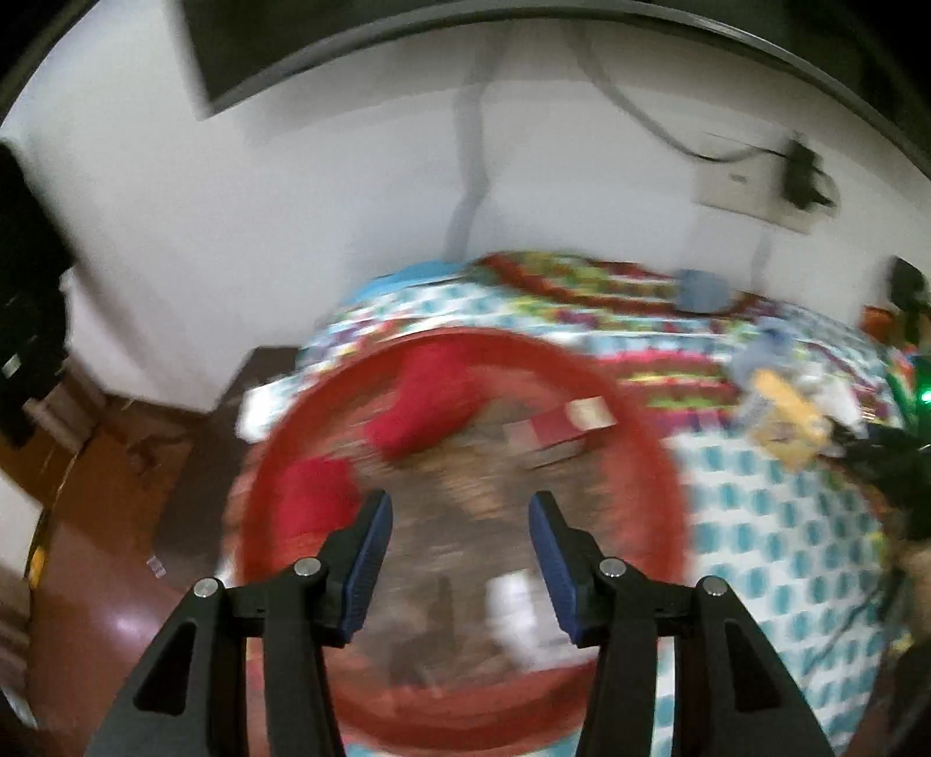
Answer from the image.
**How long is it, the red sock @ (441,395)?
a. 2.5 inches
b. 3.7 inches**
b. 3.7 inches

